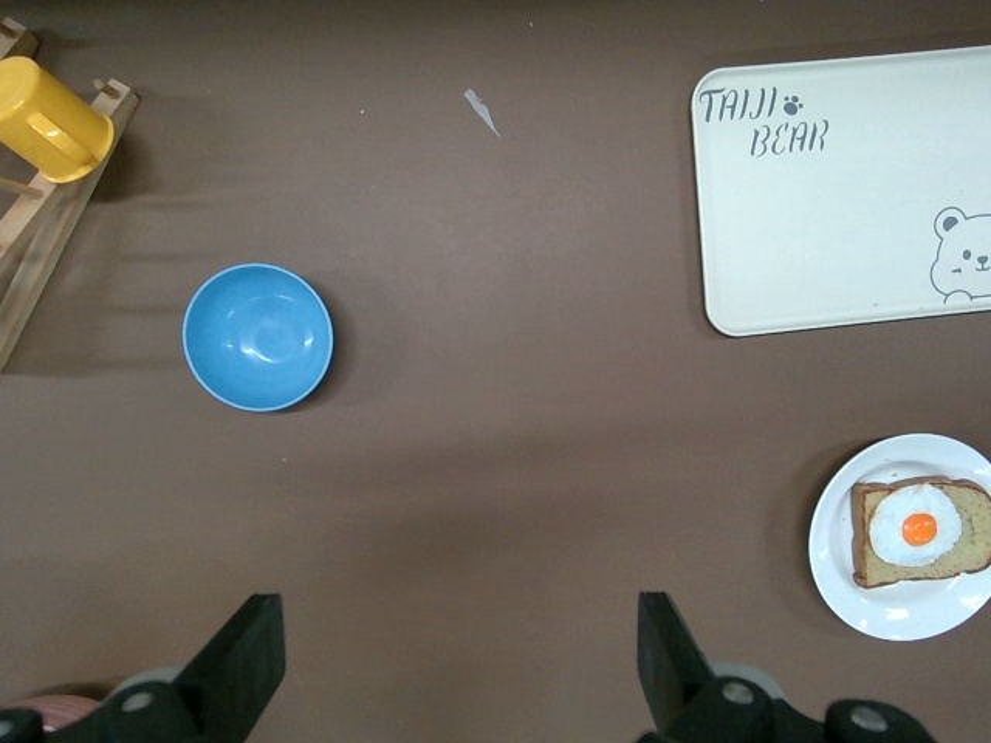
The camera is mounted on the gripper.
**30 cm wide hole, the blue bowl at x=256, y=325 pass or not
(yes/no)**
yes

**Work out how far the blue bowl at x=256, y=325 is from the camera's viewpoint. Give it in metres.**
0.574 m

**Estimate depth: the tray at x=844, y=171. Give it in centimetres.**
60.5 cm

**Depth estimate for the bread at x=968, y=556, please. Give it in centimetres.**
61.3 cm

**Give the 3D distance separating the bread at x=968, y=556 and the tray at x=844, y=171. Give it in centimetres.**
41.6 cm

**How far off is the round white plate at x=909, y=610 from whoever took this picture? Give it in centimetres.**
63.1 cm

